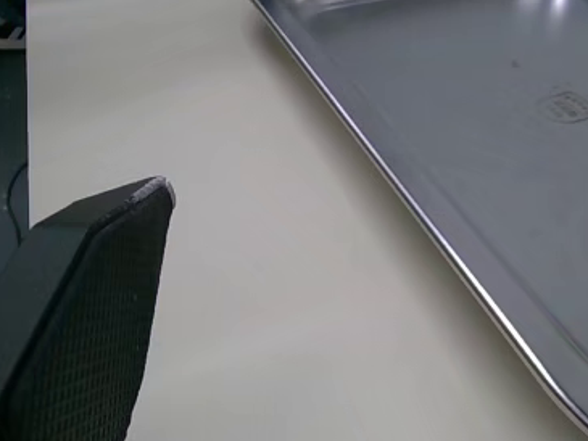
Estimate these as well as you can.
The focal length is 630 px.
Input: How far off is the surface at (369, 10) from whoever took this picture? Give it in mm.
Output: From the lens, the surface at (369, 10) is about 319 mm away.
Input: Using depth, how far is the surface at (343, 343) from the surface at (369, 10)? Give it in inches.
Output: The vector from the surface at (343, 343) to the surface at (369, 10) has a length of 8.3 in.
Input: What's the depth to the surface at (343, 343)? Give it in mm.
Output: Along the camera's viewing axis, the surface at (343, 343) is 167 mm out.
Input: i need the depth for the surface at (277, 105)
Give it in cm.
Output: The range from the camera to the surface at (277, 105) is 25.7 cm.
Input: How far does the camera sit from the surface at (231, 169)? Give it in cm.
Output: In this image, the depth of the surface at (231, 169) is roughly 22.7 cm.
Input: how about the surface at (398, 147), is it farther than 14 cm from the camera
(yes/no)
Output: Yes.
